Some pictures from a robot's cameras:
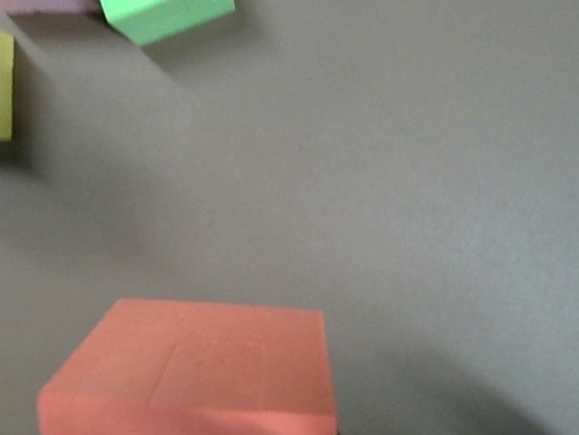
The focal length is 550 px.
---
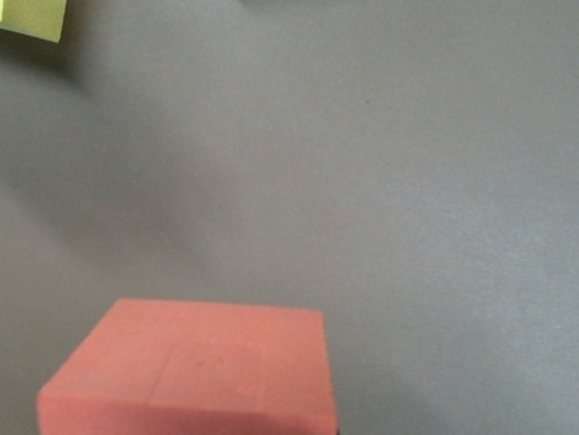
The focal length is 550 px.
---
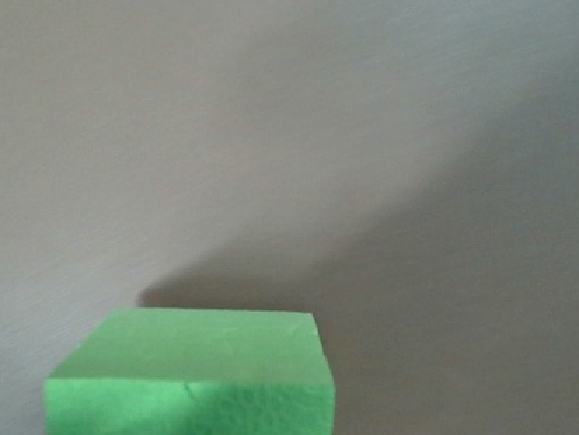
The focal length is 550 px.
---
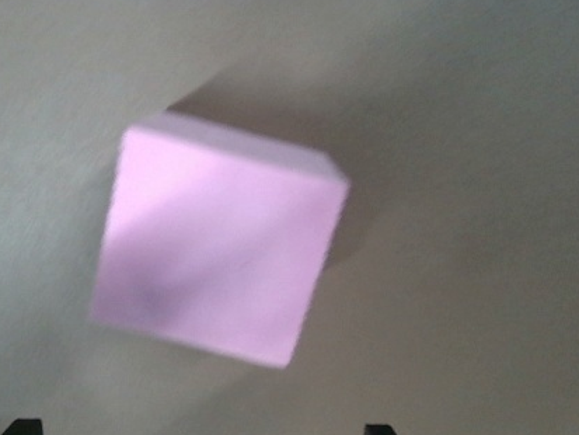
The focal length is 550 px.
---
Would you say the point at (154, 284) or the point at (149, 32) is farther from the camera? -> The point at (149, 32).
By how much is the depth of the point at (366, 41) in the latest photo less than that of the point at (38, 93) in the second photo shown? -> 10.3 cm.
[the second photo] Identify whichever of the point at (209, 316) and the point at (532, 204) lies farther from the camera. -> The point at (532, 204).
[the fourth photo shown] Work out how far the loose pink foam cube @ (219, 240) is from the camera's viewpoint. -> 15.4 cm.
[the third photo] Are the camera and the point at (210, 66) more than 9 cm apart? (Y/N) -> Y.
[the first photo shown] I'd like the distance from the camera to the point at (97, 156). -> 32.2 cm.
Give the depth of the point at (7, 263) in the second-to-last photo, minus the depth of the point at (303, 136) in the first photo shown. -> -15.5 cm.
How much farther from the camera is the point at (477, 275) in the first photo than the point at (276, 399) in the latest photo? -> 10.8 cm.
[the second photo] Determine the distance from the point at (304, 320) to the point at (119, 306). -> 5.4 cm.
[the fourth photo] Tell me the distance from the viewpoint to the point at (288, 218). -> 15.4 cm.
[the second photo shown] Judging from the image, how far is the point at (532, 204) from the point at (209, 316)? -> 22.2 cm.
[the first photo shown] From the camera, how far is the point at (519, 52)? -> 32.7 cm.
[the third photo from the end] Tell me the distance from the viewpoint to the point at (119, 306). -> 15.5 cm.
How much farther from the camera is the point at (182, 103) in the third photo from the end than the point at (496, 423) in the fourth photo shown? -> 5.6 cm.
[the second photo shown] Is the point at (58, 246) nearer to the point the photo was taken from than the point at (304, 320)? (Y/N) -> N.
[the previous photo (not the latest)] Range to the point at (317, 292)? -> 17.3 cm.
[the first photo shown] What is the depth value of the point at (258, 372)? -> 12.3 cm.
